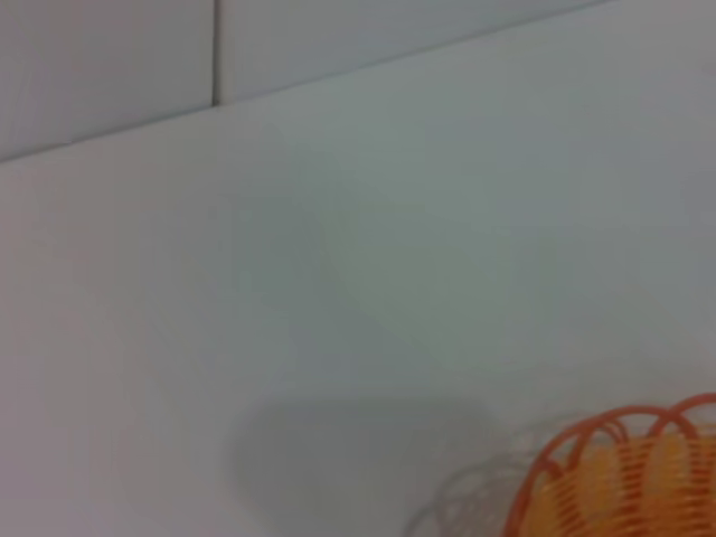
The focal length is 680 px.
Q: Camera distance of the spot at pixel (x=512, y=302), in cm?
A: That's 31.6 cm.
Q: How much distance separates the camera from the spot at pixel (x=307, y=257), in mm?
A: About 312 mm from the camera.
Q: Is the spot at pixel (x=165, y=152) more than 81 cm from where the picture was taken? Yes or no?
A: No.
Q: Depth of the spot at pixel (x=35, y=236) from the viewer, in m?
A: Looks like 0.294 m.
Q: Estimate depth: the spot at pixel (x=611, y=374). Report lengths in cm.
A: That's 29.8 cm.
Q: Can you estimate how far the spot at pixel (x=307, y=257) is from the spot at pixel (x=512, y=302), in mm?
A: Looks like 97 mm.
